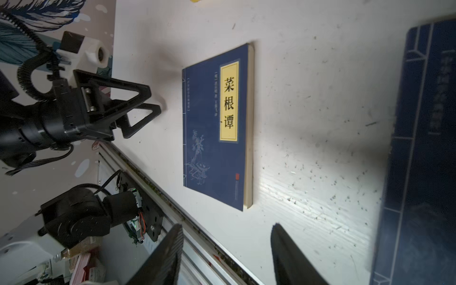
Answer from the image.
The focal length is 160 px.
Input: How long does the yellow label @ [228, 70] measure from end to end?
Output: Estimated 9.1 cm.
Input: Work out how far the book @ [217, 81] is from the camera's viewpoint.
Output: About 21.8 cm from the camera.
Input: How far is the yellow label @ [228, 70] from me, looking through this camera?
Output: It's roughly 20.4 cm from the lens.
